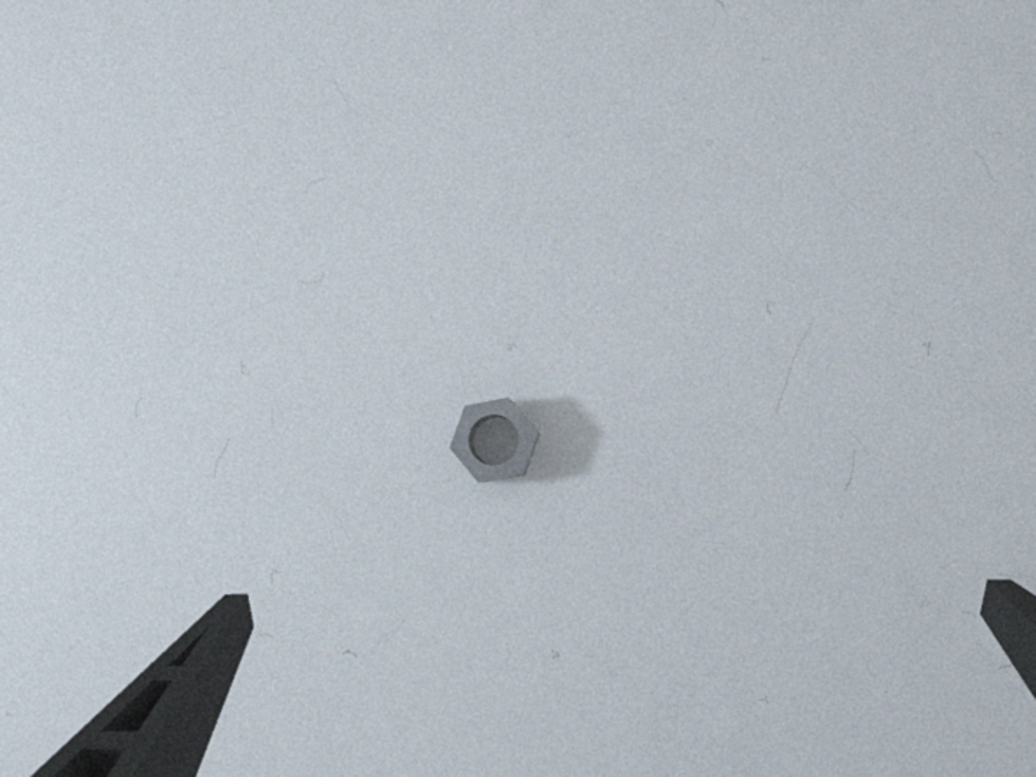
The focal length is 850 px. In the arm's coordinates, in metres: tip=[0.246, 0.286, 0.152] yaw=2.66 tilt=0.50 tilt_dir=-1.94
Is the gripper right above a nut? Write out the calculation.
Nut: pixel (468, 441)
Going straight down, the gripper lands at: (605, 552)
Error right in the picture ≈ -0.033 m
Error up in the picture ≈ 0.028 m
Picture right, in the arm's axes = (cos(yaw), sin(yaw)) = (cos(2.66), sin(2.66)) = (-0.886, 0.463)
Picture up, in the arm's axes = (-sin(yaw), cos(yaw)) = (-0.463, -0.886)
Move = error right × picture right + error up × picture up = -0.033 × (-0.886, 0.463) + 0.028 × (-0.463, -0.886) = (0.016, -0.040) m
Target = tip + move = (0.246, 0.286) + (0.016, -0.040) = (0.262, 0.246) m
Length of the move = √(0.016² + (-0.040)²) = 0.043 m
Lined up (within 0.02 m)? 0.043 ≥ 0.02, so no
